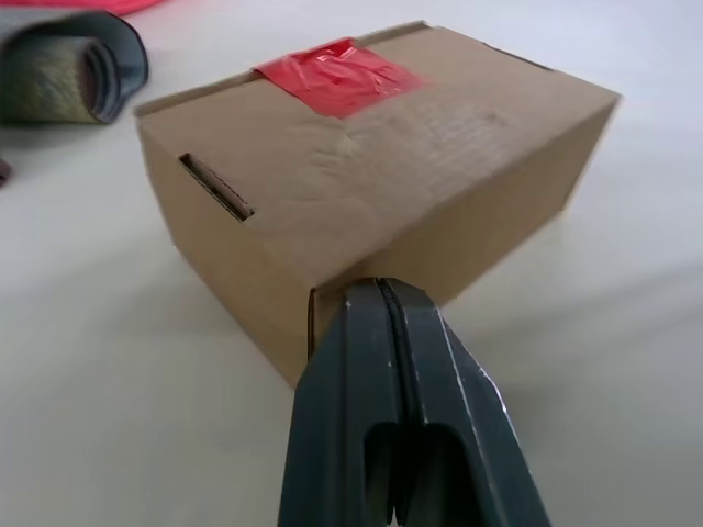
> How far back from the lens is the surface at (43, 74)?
210 mm
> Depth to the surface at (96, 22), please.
226 mm
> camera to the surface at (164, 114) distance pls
133 mm
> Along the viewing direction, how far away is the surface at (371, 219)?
99 mm
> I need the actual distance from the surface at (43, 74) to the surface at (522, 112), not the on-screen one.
221 mm
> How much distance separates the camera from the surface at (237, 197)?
105 mm
